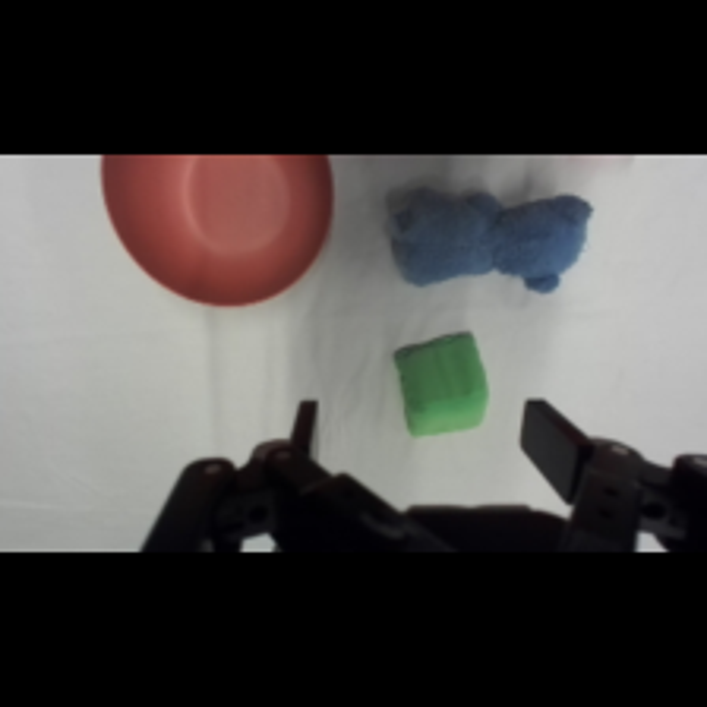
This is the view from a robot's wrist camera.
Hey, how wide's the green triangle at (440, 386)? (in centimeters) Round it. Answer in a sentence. Side to side, the width of the green triangle at (440, 386) is about 8 cm.
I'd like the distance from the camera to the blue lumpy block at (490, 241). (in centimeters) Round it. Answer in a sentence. Along the camera's viewing axis, the blue lumpy block at (490, 241) is 31 cm out.
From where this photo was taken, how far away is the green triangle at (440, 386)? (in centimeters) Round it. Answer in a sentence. In camera coordinates, the green triangle at (440, 386) has a depth of 37 cm.
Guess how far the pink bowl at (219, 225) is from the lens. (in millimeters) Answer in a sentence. The pink bowl at (219, 225) lies at roughly 356 mm from the camera.
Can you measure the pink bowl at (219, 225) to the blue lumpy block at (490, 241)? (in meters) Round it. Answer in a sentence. The distance from the pink bowl at (219, 225) to the blue lumpy block at (490, 241) is 0.24 m.
